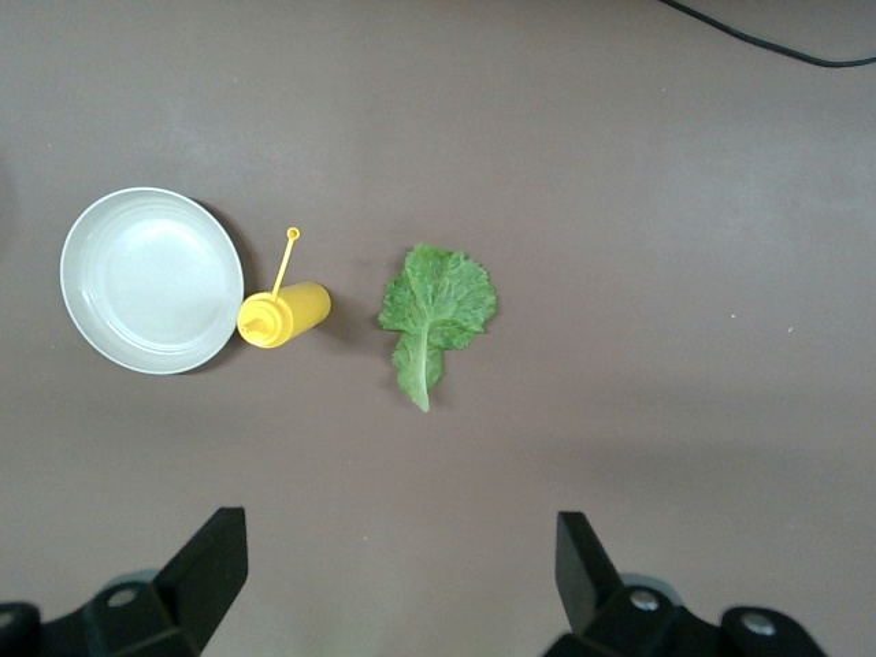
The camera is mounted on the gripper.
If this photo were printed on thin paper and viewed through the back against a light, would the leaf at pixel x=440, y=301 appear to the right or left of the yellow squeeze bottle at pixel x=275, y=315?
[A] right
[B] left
[B]
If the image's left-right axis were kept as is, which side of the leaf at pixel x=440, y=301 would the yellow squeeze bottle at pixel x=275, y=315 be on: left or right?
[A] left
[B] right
[A]
